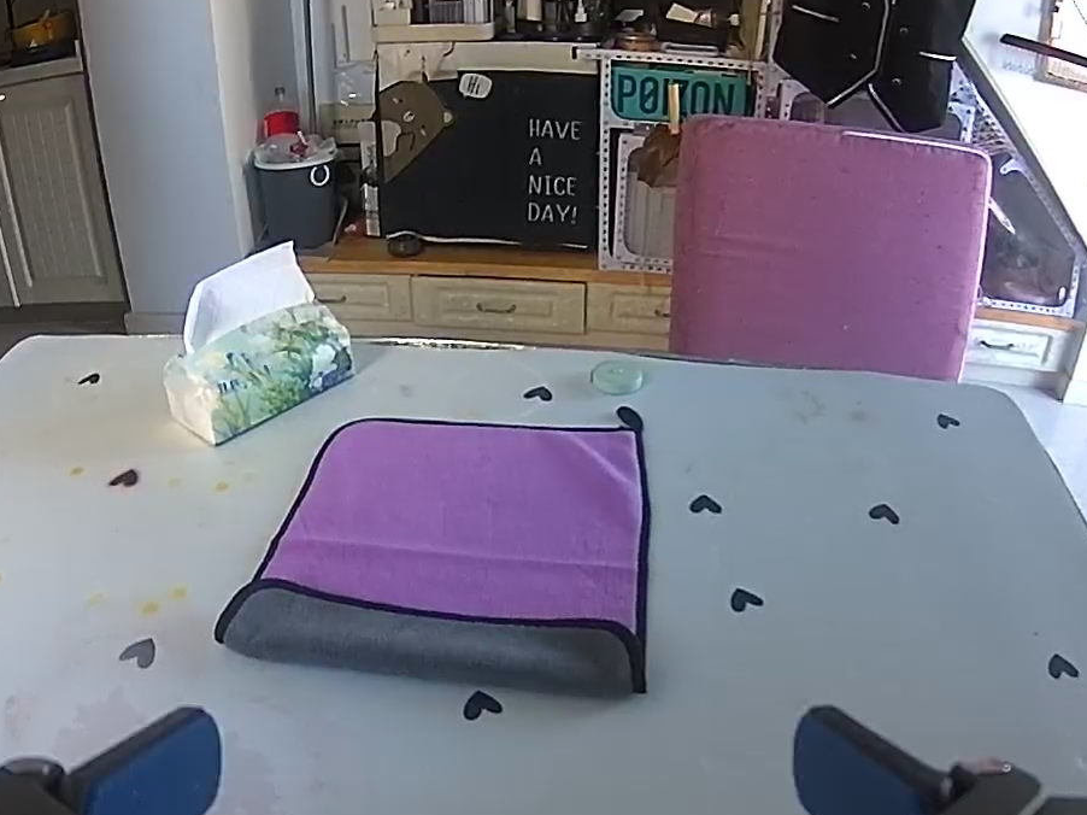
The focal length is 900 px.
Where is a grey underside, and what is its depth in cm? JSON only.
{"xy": [277, 622], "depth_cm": 60.5}
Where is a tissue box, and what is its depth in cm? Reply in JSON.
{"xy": [264, 367], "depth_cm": 81.9}
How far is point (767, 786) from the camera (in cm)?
51.5
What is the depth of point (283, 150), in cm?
234.6
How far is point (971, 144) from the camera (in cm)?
192.2
